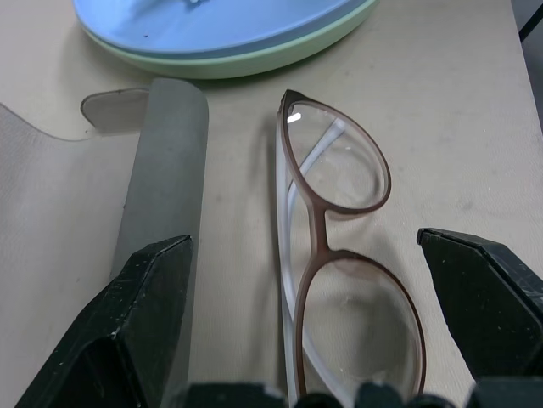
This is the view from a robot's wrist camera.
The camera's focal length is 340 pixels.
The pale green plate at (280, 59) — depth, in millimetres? 147 millimetres
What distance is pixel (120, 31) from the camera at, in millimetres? 184 millimetres
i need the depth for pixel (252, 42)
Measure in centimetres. 13.6 centimetres
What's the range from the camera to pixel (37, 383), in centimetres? 5.2 centimetres
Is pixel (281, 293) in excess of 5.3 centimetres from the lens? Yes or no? Yes
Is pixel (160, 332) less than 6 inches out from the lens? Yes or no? Yes
